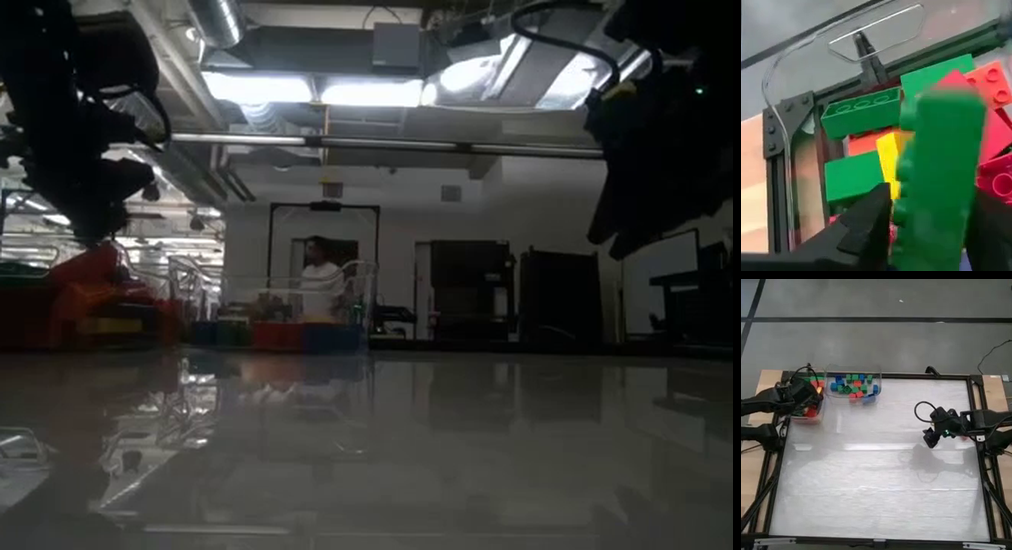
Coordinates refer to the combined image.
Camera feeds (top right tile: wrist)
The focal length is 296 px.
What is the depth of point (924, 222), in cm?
8.4
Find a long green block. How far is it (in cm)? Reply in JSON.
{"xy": [939, 181], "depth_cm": 8.0}
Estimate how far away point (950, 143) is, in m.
0.078
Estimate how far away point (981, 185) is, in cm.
17.7
